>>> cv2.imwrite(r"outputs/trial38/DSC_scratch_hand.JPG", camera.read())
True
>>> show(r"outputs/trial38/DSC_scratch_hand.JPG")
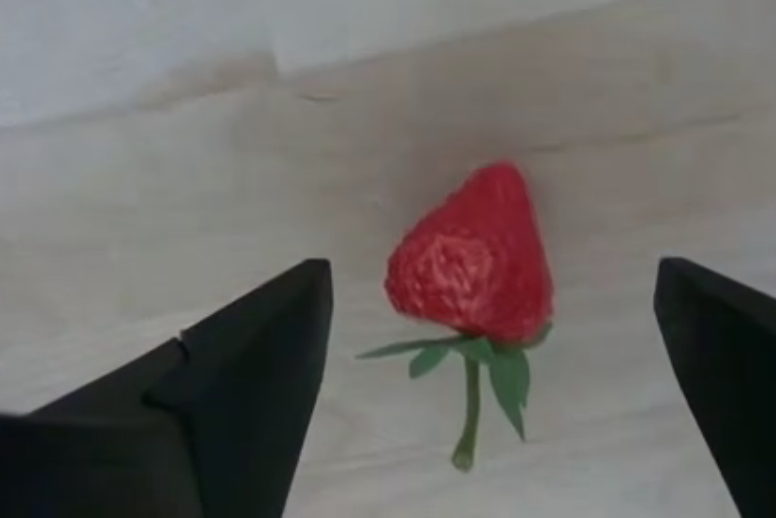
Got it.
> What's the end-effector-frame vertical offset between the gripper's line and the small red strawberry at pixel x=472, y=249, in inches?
up 0.3
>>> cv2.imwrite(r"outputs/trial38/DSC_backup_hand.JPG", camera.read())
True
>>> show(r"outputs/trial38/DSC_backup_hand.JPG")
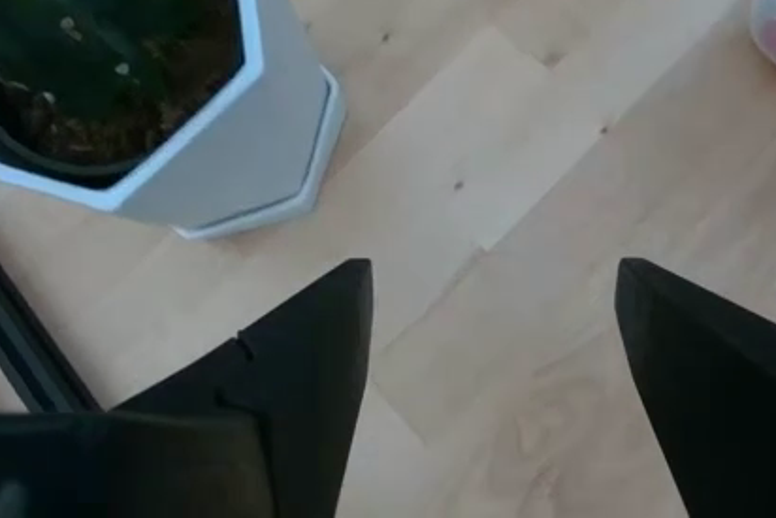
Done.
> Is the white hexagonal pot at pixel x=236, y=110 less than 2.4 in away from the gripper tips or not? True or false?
false
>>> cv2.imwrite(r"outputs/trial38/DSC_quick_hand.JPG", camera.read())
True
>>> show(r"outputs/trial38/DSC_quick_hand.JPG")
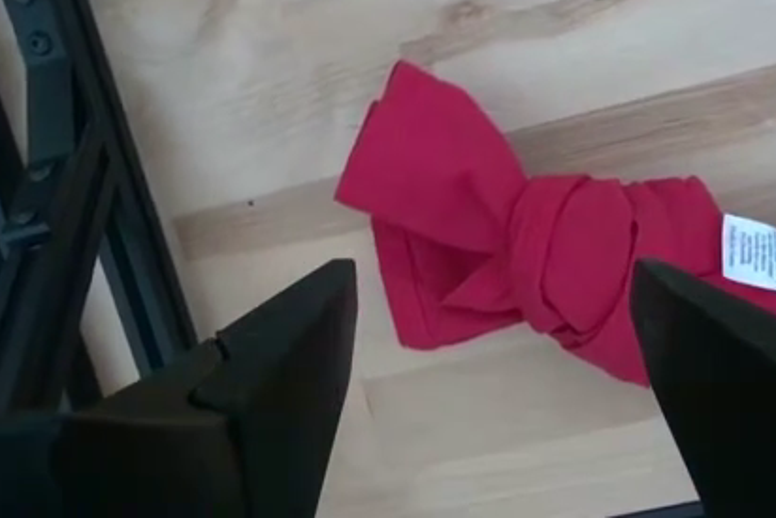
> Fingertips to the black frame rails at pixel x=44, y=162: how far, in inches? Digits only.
8.0
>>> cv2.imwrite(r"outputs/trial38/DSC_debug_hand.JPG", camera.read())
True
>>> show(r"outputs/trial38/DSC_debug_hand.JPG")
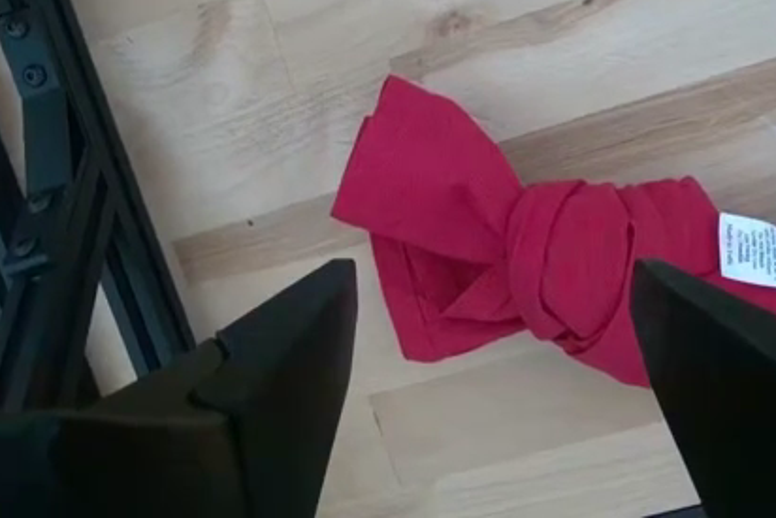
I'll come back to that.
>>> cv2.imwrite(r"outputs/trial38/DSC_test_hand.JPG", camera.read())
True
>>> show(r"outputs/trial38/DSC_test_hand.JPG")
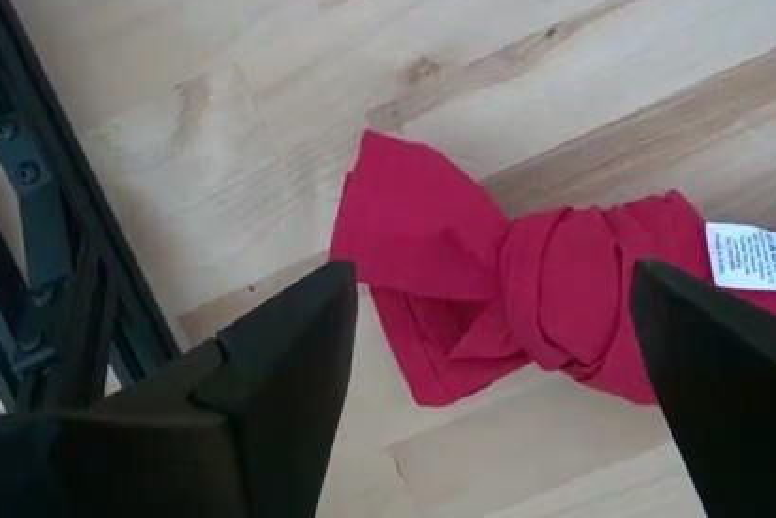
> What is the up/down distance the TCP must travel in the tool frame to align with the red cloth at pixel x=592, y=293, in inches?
down 2.2
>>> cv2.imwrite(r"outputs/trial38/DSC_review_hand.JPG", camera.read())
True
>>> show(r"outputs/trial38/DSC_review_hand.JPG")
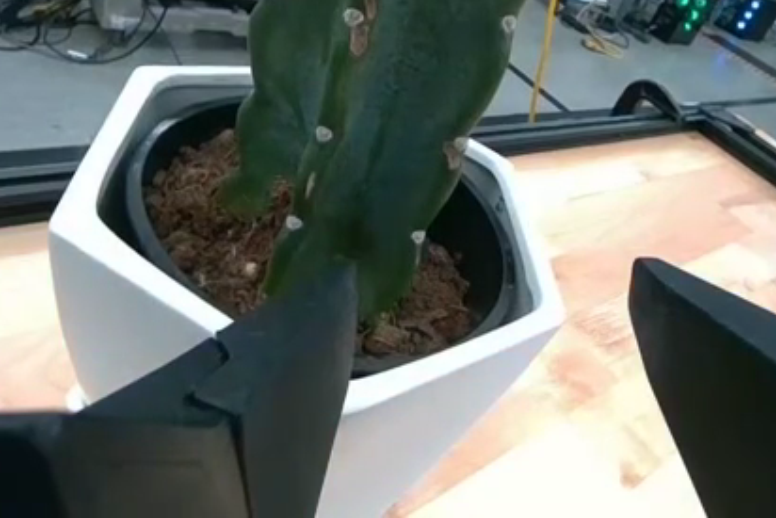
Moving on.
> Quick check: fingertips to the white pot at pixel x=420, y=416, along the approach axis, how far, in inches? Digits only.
1.1
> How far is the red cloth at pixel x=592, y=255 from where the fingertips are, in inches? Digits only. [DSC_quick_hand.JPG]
4.6
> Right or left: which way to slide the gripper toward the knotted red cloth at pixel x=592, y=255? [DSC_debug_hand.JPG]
right
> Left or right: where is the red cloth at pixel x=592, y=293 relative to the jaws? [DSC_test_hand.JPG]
right
